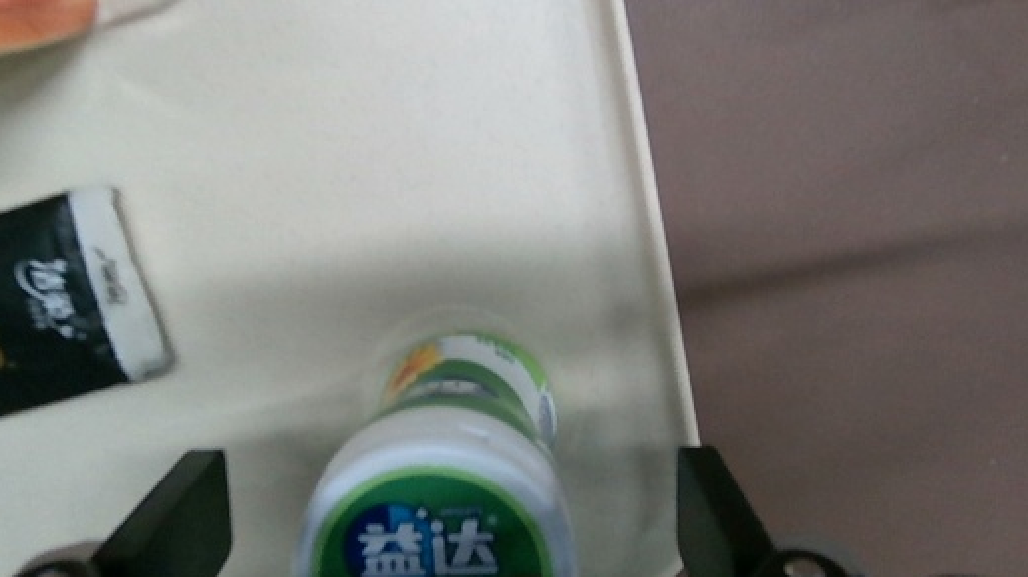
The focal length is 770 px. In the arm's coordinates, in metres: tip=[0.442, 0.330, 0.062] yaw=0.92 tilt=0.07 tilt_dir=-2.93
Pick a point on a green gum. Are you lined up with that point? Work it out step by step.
Green gum: at (440, 528)
Going straight down, the gripper lands at: (459, 455)
Offset right in the image ≈ -0.002 m
Offset up in the image ≈ -0.006 m
Image right, in the arm's axes = (cos(yaw), sin(yaw)) = (cos(0.92), sin(0.92)) = (0.606, 0.796)
Image up, in the arm's axes = (-sin(yaw), cos(yaw)) = (-0.796, 0.606)
Move = offset right × image right + offset up × image up = -0.002 × (0.606, 0.796) + (-0.006) × (-0.796, 0.606) = (0.004, -0.005) m
New position = tip + move = (0.442, 0.330) + (0.004, -0.005) = (0.446, 0.325) m
Distance to move = √(0.004² + (-0.005)²) = 0.006 m
Lined up (within 0.02 m)? 0.006 < 0.02, so yes
